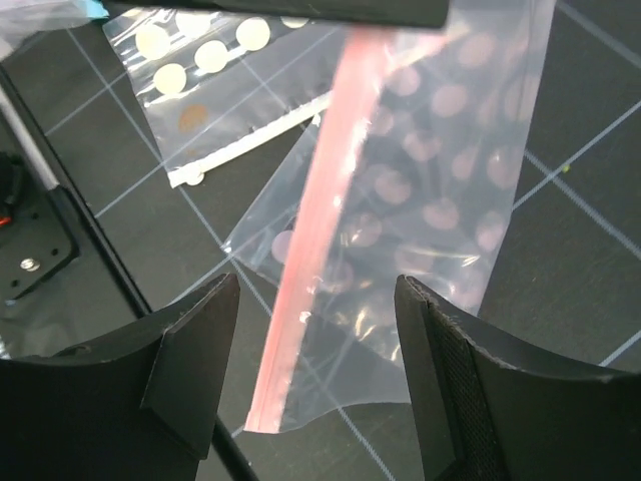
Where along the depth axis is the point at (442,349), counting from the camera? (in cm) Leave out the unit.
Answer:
9.5
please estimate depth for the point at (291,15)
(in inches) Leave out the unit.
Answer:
4.1
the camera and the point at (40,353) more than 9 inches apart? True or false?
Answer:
True.
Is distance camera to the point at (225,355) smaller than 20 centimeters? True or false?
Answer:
True.
